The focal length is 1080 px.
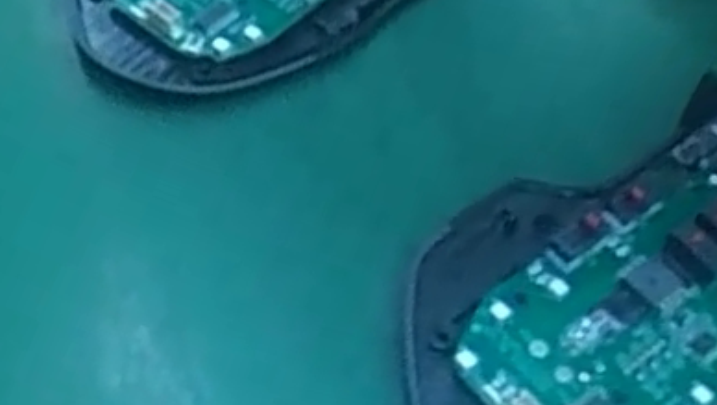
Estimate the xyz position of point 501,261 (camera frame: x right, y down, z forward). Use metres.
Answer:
(0.030, 0.012, 0.227)

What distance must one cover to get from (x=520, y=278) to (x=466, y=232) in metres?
0.02

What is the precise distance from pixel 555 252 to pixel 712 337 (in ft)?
0.12

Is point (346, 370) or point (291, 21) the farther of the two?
point (291, 21)

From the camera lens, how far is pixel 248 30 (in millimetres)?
253

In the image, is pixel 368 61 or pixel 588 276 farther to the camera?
pixel 368 61

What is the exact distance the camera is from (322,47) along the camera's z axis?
10.44 inches

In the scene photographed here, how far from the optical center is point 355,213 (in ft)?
0.80

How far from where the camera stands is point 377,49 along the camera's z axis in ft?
0.89

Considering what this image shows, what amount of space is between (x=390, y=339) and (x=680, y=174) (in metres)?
0.07

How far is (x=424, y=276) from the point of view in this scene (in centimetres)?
22.6

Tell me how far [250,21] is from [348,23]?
0.088 feet

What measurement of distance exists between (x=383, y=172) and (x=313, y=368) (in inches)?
1.83

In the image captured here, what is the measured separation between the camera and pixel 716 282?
0.23m

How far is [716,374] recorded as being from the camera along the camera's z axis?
215 millimetres

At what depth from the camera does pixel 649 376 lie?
8.39 inches

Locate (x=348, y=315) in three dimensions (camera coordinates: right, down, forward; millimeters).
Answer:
(-2, 24, 232)

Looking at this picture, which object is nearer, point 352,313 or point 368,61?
point 352,313

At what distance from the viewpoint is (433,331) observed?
218 mm

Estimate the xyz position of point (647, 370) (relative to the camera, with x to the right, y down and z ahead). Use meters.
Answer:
(0.057, 0.033, 0.214)

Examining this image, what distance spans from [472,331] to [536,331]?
0.043 feet
